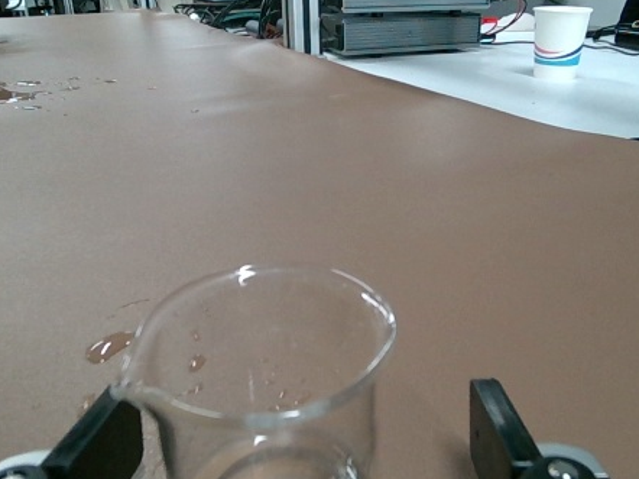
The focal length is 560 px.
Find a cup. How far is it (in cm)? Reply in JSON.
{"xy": [252, 365], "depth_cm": 17.6}
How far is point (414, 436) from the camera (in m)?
0.161
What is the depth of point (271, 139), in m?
0.433
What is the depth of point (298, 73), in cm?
67.9
